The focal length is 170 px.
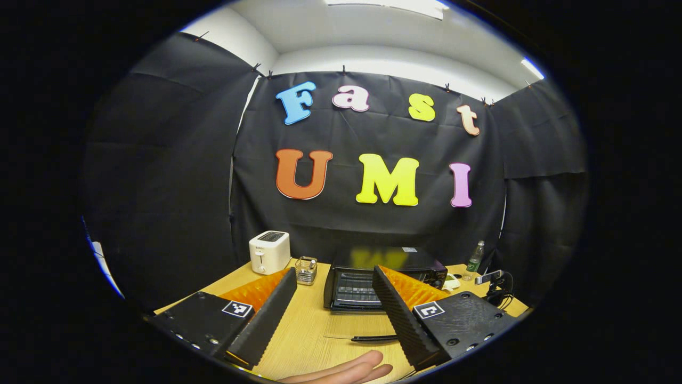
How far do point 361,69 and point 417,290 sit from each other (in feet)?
4.12

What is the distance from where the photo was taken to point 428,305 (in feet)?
0.21

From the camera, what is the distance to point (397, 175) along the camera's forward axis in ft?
2.64

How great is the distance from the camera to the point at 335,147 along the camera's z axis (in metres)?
0.82

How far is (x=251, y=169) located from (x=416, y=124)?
37.30 inches

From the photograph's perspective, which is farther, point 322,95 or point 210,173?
point 322,95

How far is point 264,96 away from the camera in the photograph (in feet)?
2.75

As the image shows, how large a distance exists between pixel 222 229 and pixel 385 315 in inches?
35.51

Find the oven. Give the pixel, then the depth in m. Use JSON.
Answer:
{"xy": [357, 287], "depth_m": 0.476}

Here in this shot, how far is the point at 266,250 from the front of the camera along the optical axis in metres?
0.52

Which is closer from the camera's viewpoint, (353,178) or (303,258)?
(303,258)

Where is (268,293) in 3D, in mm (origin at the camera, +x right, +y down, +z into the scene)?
(-48, 77, 92)

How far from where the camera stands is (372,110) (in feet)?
2.65

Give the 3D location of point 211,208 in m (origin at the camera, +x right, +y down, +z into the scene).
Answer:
(-0.657, 0.076, 0.704)

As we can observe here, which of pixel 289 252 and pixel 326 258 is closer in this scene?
pixel 289 252

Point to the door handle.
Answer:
(373,338)

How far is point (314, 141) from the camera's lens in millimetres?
826

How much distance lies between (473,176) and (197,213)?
1504 millimetres

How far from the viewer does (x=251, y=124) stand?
841 millimetres
